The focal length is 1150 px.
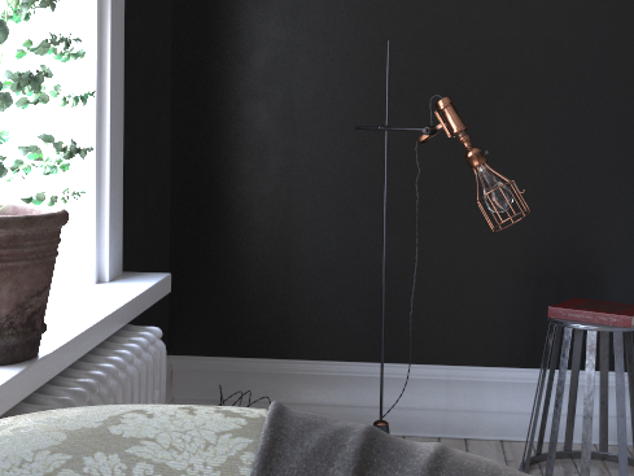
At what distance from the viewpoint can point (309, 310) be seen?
539 centimetres

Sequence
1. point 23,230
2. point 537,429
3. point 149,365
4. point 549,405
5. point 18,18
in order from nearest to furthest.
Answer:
point 23,230, point 18,18, point 149,365, point 549,405, point 537,429

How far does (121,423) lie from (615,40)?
4251mm

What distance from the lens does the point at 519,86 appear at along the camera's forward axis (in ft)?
17.0

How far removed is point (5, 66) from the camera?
382 cm

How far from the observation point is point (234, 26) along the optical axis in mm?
5275

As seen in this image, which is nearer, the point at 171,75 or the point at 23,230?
the point at 23,230

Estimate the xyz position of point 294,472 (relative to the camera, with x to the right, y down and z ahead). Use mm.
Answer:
(-25, 262, 1310)

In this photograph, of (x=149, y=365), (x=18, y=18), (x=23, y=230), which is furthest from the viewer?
(x=149, y=365)

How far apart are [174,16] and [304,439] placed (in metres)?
4.18

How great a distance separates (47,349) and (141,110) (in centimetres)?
216

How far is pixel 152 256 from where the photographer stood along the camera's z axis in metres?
5.07

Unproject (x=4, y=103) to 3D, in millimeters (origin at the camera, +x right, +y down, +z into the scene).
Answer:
(-671, -290, 2450)

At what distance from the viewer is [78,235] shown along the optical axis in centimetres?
377

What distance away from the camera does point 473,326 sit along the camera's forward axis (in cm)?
533

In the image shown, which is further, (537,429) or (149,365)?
(537,429)

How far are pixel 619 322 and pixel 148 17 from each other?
7.55 ft

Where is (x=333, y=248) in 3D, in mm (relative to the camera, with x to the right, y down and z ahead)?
(78, 46, 5347)

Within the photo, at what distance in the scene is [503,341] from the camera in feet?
17.5

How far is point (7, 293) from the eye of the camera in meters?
2.55

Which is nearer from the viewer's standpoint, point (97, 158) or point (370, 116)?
point (97, 158)

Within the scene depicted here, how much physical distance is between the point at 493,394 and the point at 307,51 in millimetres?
1793

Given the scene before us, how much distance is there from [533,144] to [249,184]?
1317mm
